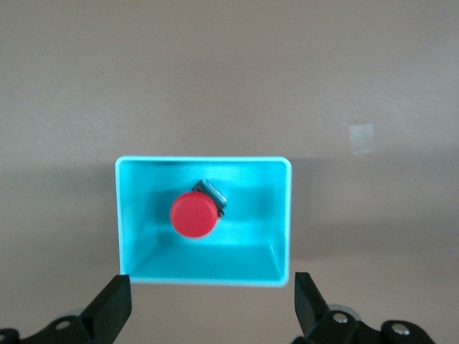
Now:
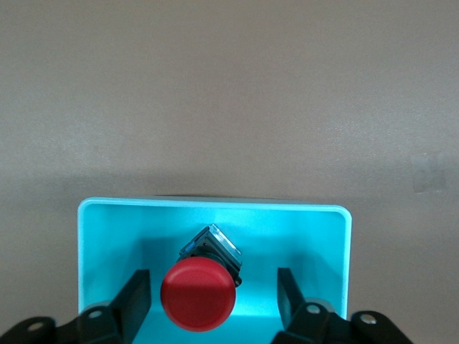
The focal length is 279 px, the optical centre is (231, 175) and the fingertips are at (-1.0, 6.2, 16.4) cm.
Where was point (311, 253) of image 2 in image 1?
[271, 197]
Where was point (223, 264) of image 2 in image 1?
[210, 199]
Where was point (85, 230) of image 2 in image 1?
[120, 178]
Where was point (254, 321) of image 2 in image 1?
[238, 249]
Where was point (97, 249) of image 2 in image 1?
[127, 191]
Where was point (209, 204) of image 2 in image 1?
[199, 157]
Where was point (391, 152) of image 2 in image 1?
[334, 123]
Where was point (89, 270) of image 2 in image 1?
[123, 201]
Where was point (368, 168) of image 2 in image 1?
[317, 135]
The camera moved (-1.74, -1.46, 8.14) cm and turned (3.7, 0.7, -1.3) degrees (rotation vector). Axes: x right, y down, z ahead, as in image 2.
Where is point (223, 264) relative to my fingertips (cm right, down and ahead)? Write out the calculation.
In image 1: (210, 199)
Lens distortion: small
Corrected for the turn = (210, 199) rotated by (-3.7, -0.7, 1.3) degrees = (206, 217)
Shift in y = 217 - 264 = -47 px
Pixels from centre = 217 - 175 = 42 px
Depth = (focal length * move down - pixels from centre * move ahead) / shift = (279 * (-1.46) - 42 * 8.14) / (-47) = (-407.34 - 341.88) / (-47) = -749.22 / (-47) = 15.9 cm
Right of the camera = (x - centre x) * depth / focal length = (223 - 231) * 15.9 / 279 = -0.5 cm
Down from the camera = (y - centre y) * depth / focal length = (264 - 175) * 15.9 / 279 = 5.1 cm
From the fingertips = (right, down, depth) - fingertips = (-0.5, 5.1, 15.9) - (-1.0, 6.2, 16.4) = (0.5, -1.1, -0.5) cm
Would the fingertips close on that exact spot? maybe
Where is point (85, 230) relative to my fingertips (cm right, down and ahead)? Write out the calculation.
In image 1: (120, 178)
Lens distortion: small
Corrected for the turn = (120, 178) rotated by (-3.7, -0.7, 1.3) degrees = (116, 194)
Shift in y = 194 - 230 = -36 px
Pixels from centre = 194 - 175 = 19 px
Depth = (focal length * move down - pixels from centre * move ahead) / shift = (279 * (-1.46) - 19 * 8.14) / (-36) = (-407.34 - 154.66) / (-36) = -562 / (-36) = 15.6 cm
Right of the camera = (x - centre x) * depth / focal length = (85 - 231) * 15.6 / 279 = -8.2 cm
Down from the camera = (y - centre y) * depth / focal length = (230 - 175) * 15.6 / 279 = 3.1 cm
From the fingertips = (right, down, depth) - fingertips = (-8.2, 3.1, 15.6) - (-1.0, 6.2, 16.4) = (-7.2, -3.1, -0.8) cm
Would the fingertips close on that exact spot? no
